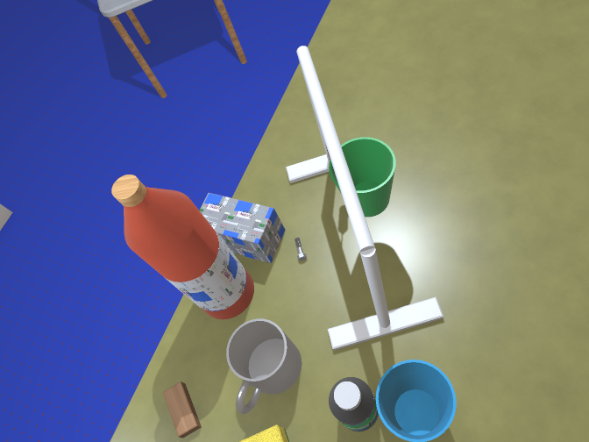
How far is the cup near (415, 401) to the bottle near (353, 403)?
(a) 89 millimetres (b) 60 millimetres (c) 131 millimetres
(c) 131 millimetres

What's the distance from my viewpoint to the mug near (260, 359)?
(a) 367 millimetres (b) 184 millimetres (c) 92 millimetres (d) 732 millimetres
(d) 732 millimetres

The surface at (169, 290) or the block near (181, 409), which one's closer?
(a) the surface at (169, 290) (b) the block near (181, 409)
(b) the block near (181, 409)

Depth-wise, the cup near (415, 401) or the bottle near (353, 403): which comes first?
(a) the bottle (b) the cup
(a) the bottle

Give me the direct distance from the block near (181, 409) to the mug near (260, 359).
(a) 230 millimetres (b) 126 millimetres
(b) 126 millimetres

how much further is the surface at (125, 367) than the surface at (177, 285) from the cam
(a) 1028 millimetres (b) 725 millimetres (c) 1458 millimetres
(a) 1028 millimetres

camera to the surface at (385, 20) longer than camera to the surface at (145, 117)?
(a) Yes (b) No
(b) No

